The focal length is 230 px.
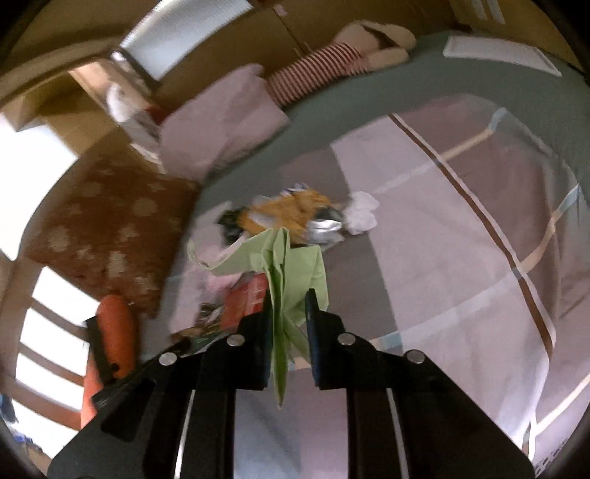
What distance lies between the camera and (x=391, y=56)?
1.797 feet

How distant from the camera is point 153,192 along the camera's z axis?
564 millimetres

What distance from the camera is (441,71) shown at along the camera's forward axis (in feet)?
1.353

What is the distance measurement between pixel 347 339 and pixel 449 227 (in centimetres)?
22.8

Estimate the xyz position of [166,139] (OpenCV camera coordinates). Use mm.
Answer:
(-491, -392, 727)

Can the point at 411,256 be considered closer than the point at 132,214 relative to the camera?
Yes

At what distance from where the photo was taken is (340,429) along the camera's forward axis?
0.545ft

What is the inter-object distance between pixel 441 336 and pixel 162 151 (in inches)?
37.49

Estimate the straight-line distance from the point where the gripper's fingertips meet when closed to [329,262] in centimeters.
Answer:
17.3

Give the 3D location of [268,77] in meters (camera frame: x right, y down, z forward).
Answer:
(-0.097, -0.657, 0.749)

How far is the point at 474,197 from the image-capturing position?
21.9cm

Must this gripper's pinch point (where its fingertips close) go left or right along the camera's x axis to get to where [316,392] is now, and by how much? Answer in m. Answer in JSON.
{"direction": "right", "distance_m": 0.025}

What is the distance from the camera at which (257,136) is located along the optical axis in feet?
2.109

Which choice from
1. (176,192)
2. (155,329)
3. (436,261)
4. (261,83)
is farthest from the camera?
(261,83)

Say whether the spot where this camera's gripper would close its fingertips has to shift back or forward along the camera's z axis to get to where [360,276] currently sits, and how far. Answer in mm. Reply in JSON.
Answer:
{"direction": "forward", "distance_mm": 131}

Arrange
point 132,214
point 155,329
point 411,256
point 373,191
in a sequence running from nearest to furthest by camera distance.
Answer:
1. point 411,256
2. point 373,191
3. point 155,329
4. point 132,214

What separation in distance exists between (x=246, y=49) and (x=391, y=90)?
83.3cm

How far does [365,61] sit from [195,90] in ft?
2.915

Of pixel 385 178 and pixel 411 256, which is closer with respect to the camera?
pixel 411 256

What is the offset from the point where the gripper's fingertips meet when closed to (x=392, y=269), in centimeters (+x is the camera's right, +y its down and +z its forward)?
(11.4, -0.3, 11.3)

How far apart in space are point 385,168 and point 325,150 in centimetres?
16.6

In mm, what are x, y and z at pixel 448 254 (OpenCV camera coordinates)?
(174, 17, 210)

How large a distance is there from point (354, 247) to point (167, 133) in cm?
85.0

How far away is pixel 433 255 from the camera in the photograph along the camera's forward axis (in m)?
0.221

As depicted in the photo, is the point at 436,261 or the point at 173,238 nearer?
the point at 436,261

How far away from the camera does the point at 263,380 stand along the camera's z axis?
67 mm

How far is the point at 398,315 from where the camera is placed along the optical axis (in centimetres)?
21.0
